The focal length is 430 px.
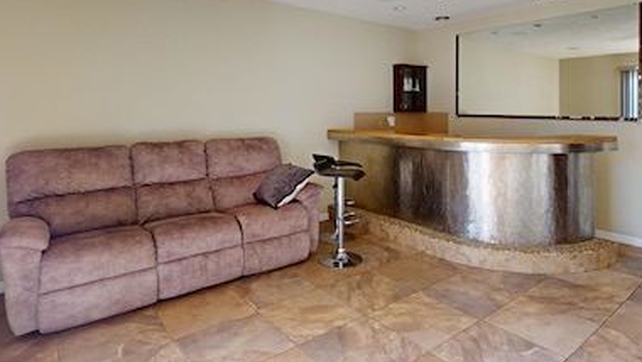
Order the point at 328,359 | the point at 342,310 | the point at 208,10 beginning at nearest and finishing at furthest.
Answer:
the point at 328,359 < the point at 342,310 < the point at 208,10

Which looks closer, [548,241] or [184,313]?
[184,313]

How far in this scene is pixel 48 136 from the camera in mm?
3364

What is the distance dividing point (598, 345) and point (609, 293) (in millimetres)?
795

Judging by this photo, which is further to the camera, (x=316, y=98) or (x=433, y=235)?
(x=316, y=98)

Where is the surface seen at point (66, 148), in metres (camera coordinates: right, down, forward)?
(-1.90, -0.27, 3.39)

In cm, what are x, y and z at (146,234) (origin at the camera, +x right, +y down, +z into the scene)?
(-113, 34, 295)

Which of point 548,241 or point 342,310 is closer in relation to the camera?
point 342,310

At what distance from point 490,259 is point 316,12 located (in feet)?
10.4

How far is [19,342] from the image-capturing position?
2.59 m

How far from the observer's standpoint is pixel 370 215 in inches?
176

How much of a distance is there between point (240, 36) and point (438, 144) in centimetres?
219

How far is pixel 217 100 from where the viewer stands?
13.5 ft

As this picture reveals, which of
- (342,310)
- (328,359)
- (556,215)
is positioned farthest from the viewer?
(556,215)

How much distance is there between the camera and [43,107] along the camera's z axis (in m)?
3.32

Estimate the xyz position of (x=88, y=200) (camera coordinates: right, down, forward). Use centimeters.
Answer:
(-161, 12, 317)

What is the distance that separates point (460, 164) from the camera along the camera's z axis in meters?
3.60

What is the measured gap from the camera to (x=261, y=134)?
4434 millimetres

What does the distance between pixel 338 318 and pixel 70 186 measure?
2.06 meters

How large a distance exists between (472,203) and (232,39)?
8.92 feet

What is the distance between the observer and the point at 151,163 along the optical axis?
3474mm

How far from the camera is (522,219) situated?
340 centimetres

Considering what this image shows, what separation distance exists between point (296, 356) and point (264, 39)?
3.13 m
